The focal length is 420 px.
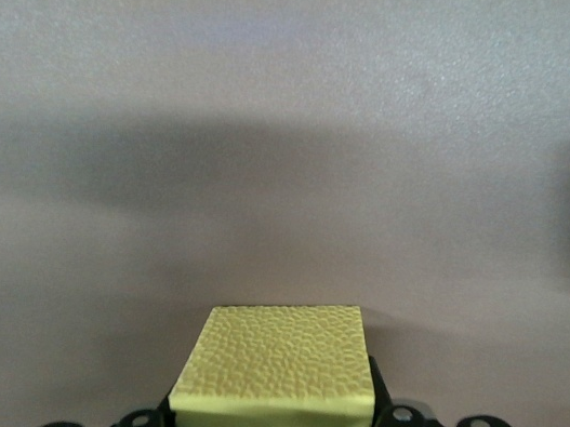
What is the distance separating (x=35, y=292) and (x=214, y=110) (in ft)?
0.35

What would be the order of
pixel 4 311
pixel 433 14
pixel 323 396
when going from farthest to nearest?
pixel 4 311
pixel 433 14
pixel 323 396

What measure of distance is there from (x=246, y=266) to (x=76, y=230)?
6.8 cm

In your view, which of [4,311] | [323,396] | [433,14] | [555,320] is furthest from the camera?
[4,311]

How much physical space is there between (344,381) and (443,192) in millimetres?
78

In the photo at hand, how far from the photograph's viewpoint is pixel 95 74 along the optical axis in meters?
0.15

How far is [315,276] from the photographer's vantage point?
0.539 feet

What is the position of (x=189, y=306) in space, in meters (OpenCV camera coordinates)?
(-0.038, 0.038, 0.172)

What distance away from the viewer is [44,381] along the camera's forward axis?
18.7cm

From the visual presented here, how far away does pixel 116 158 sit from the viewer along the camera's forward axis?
6.33 inches

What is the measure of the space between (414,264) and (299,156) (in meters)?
0.06

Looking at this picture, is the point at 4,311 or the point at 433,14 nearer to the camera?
the point at 433,14

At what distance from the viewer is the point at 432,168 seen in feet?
0.49

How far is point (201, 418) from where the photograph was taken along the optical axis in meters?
0.11

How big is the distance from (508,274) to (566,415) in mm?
72

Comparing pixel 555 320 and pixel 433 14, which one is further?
pixel 555 320

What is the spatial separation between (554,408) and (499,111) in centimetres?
12.7

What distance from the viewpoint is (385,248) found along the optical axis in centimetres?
15.9

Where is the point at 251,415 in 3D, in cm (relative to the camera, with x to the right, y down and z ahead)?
(-0.9, 5.4, 11.0)

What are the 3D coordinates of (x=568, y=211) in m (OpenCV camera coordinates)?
(0.106, -0.001, 0.149)

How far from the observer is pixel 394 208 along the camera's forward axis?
0.15 metres

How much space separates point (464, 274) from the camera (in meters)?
0.16
